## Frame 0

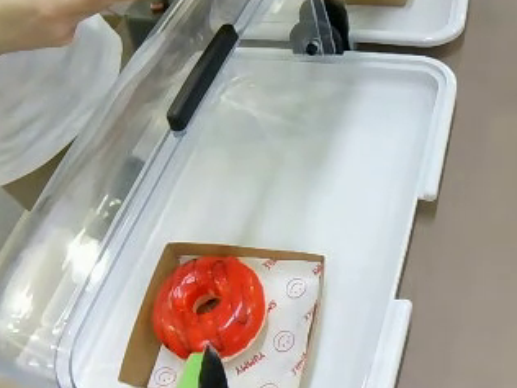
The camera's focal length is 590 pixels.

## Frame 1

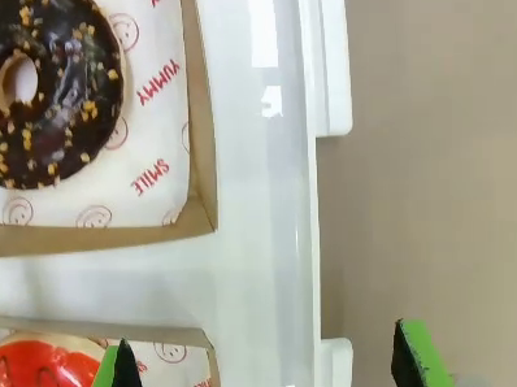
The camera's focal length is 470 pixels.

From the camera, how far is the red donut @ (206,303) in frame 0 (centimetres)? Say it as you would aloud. Forty-seven centimetres
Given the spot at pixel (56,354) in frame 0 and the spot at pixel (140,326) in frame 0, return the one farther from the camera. The spot at pixel (140,326) in frame 0
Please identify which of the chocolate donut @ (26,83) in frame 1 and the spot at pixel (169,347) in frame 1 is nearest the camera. The chocolate donut @ (26,83) in frame 1
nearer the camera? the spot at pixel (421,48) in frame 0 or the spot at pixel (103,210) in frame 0 The spot at pixel (103,210) in frame 0
